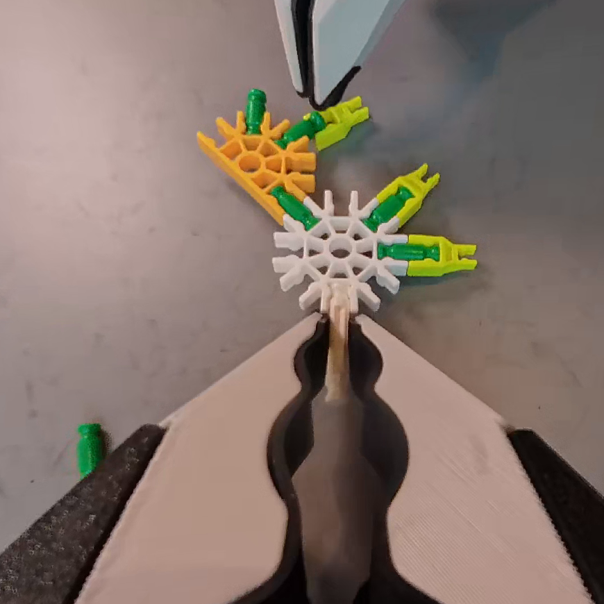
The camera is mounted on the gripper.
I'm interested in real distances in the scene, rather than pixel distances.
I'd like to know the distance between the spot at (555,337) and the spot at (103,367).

13.0 cm

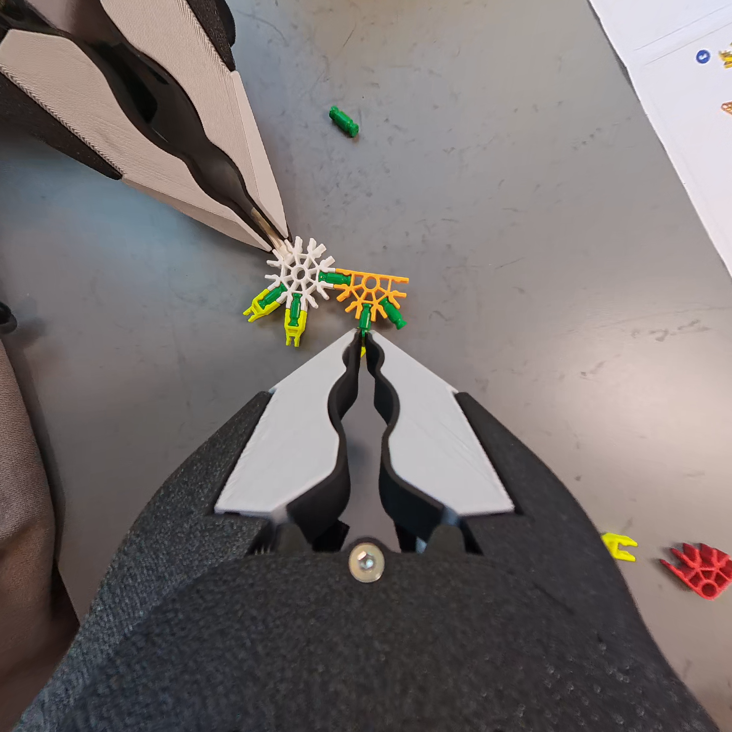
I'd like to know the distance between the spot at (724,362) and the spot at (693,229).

6.9 cm

